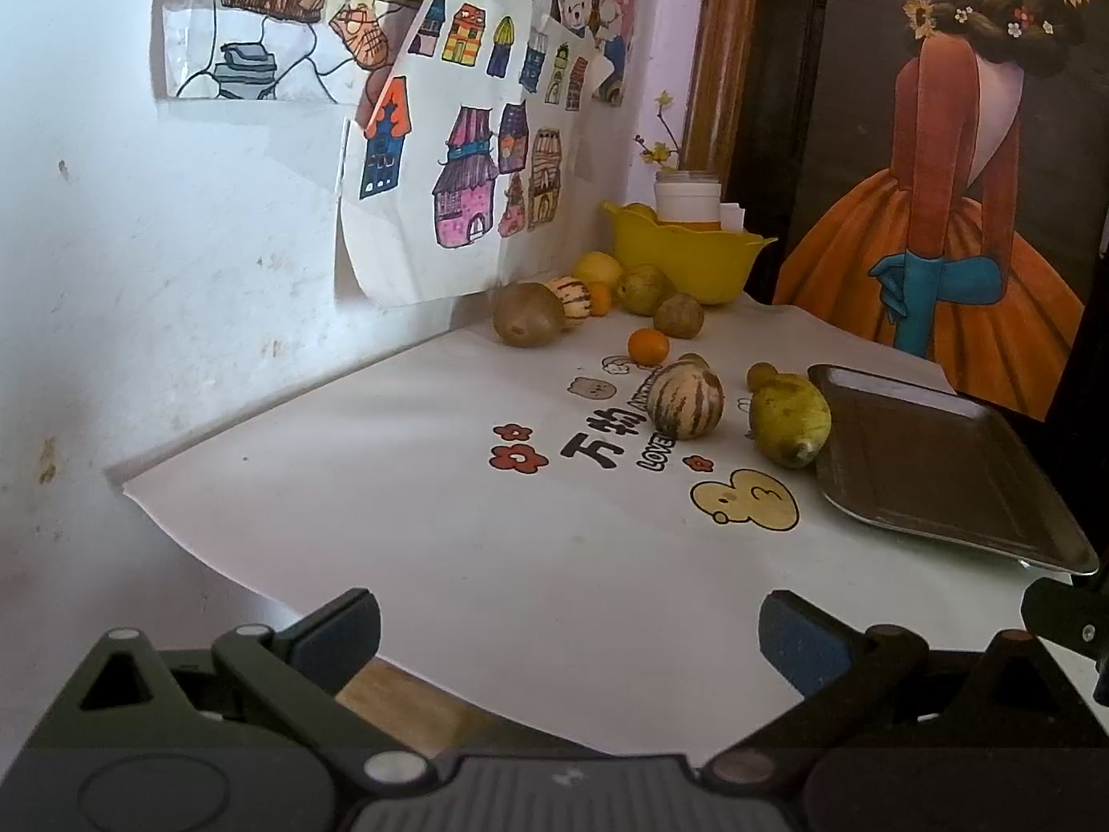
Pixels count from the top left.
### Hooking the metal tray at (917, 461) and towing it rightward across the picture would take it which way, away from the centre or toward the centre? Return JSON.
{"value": "away from the centre"}

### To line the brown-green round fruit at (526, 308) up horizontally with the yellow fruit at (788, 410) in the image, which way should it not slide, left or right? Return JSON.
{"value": "left"}

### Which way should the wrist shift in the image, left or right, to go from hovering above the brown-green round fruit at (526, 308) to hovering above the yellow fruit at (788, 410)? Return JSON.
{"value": "right"}

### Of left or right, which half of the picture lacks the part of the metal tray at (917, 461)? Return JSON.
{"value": "left"}

